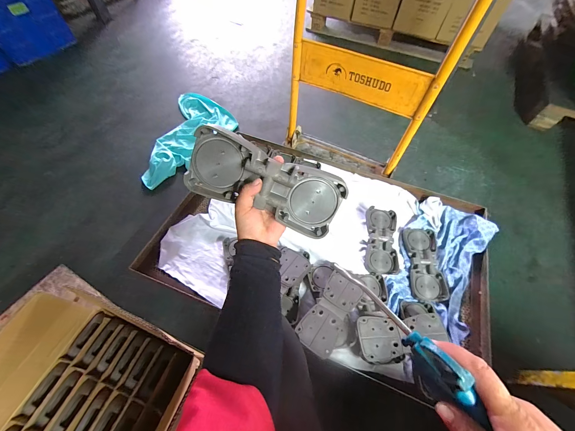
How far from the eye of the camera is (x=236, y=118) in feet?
4.529

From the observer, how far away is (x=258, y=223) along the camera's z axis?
0.367 metres

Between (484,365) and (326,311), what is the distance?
1.618 ft

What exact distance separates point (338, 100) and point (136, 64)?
1.317 meters

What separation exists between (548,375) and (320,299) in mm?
597

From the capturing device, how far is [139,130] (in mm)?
1306

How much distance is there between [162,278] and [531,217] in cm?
147.7

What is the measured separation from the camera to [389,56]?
1805 millimetres

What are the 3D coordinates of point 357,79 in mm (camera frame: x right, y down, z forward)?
(212, -412, 749)

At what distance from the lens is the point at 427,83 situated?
0.667 m

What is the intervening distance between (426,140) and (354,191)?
2.070 feet

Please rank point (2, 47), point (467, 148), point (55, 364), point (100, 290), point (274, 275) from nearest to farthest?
1. point (274, 275)
2. point (55, 364)
3. point (100, 290)
4. point (467, 148)
5. point (2, 47)

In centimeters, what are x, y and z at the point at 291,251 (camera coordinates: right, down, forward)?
(1.3, 11.5, 78.0)

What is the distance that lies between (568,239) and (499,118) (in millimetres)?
785

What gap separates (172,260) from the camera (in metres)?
0.801

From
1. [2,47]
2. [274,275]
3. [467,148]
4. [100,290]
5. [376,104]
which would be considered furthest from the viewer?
[2,47]

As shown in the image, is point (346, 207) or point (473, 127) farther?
point (473, 127)

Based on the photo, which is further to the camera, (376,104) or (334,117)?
(334,117)

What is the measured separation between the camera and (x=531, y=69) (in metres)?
1.588

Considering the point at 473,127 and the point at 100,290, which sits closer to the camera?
the point at 100,290

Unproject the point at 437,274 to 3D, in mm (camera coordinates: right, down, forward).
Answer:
(479, 188, 787)

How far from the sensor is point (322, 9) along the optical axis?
1.779m

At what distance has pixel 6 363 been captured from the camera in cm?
46.7
